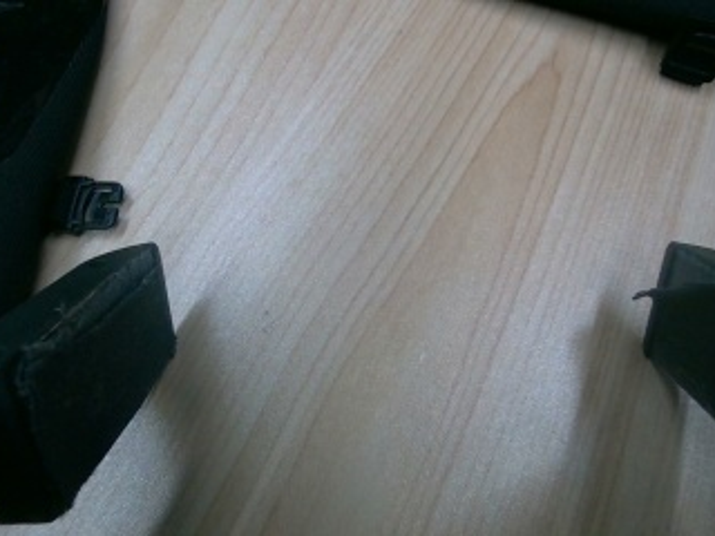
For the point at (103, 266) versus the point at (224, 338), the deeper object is the point at (224, 338).
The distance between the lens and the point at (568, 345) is 95 millimetres.
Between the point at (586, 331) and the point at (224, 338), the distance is 72 millimetres.
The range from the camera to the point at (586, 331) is 96 millimetres.
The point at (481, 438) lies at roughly 89 millimetres from the camera.
